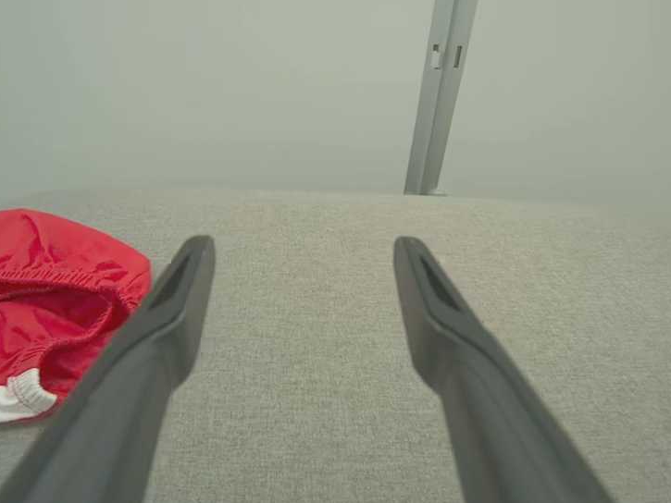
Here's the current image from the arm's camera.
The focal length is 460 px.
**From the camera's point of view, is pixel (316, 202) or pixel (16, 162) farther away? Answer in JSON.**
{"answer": "pixel (16, 162)"}

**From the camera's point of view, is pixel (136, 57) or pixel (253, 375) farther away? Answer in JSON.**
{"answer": "pixel (136, 57)"}

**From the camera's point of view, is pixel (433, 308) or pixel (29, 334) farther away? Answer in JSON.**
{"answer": "pixel (29, 334)"}

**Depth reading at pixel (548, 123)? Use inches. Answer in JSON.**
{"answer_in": 33.1}

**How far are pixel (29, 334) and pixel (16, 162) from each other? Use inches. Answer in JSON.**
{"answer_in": 27.1}

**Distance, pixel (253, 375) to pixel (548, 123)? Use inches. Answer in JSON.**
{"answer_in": 30.6}

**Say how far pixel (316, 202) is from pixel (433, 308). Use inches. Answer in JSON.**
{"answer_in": 15.9}

